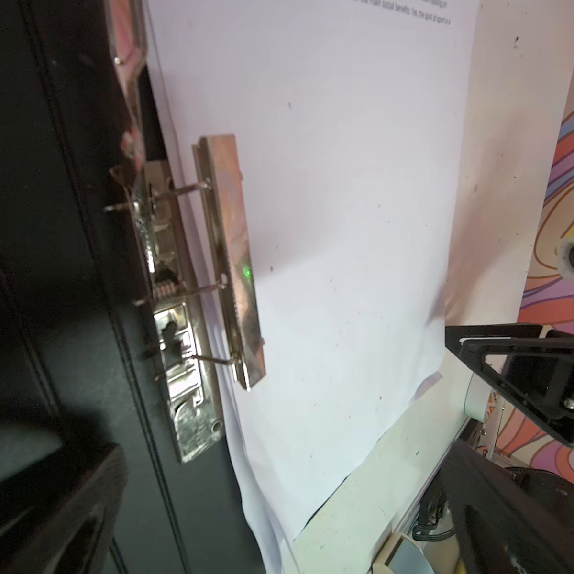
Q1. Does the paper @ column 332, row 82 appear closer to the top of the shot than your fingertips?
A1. yes

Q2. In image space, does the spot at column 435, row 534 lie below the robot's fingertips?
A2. yes

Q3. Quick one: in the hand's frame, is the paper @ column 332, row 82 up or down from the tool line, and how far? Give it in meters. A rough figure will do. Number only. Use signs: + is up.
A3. +0.10

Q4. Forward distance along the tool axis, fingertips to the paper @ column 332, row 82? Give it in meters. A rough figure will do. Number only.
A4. 0.09

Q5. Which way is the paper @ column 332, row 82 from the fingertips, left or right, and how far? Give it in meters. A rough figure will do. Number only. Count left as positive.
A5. -0.02

